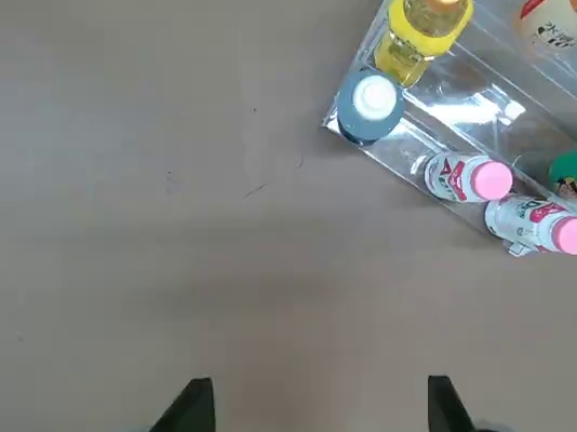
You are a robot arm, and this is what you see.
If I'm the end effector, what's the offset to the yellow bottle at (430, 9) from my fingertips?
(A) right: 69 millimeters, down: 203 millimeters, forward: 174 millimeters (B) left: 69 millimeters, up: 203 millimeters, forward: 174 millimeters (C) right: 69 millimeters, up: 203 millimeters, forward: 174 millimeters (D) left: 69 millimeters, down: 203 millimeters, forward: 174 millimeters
(C) right: 69 millimeters, up: 203 millimeters, forward: 174 millimeters
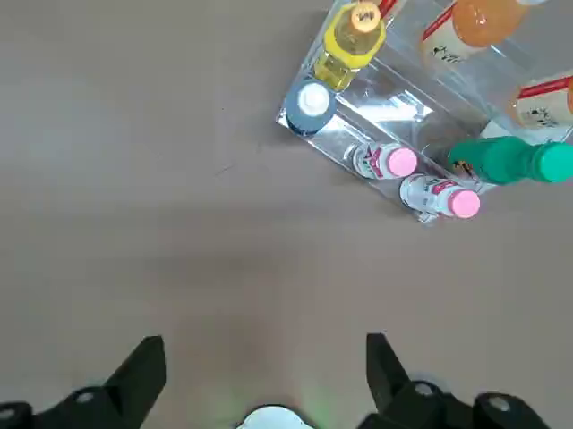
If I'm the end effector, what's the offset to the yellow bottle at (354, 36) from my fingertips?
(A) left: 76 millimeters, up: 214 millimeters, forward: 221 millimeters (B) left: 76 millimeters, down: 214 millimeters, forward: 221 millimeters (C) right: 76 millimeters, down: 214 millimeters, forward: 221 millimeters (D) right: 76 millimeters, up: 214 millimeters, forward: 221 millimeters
(D) right: 76 millimeters, up: 214 millimeters, forward: 221 millimeters
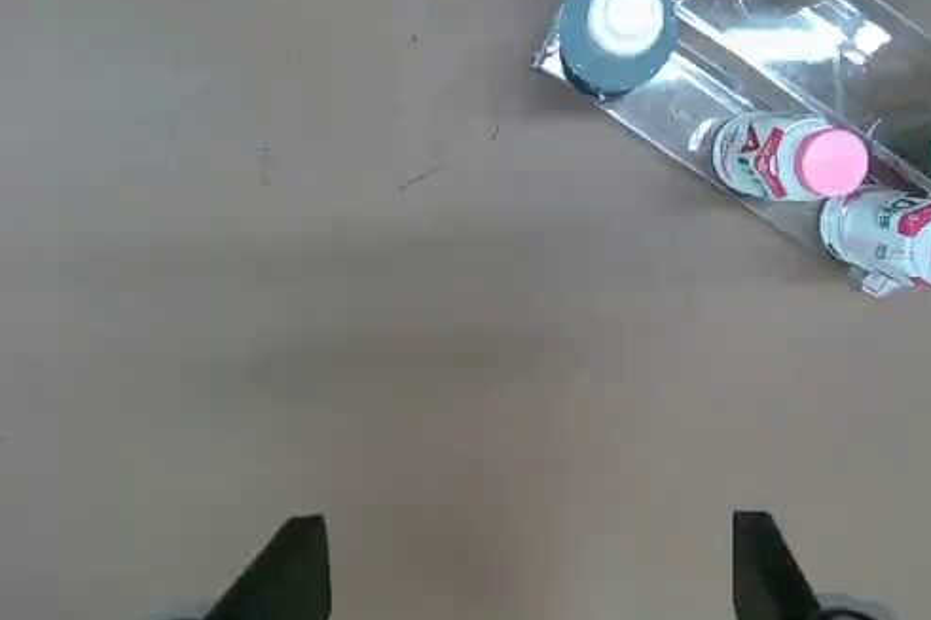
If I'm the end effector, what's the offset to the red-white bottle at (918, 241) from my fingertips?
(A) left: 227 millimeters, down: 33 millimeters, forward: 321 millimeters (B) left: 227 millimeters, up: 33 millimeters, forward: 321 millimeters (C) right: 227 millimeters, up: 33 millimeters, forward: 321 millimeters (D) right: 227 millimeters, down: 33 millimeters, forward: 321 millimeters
(C) right: 227 millimeters, up: 33 millimeters, forward: 321 millimeters
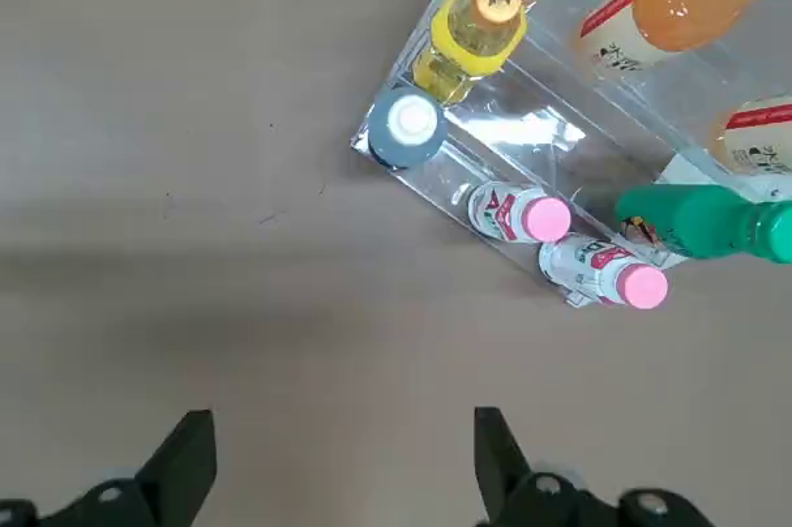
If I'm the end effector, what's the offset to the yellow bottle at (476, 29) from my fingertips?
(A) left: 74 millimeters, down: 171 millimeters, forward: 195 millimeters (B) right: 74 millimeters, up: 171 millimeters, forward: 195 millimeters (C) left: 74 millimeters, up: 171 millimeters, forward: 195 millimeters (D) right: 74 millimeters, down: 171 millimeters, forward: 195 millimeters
(B) right: 74 millimeters, up: 171 millimeters, forward: 195 millimeters
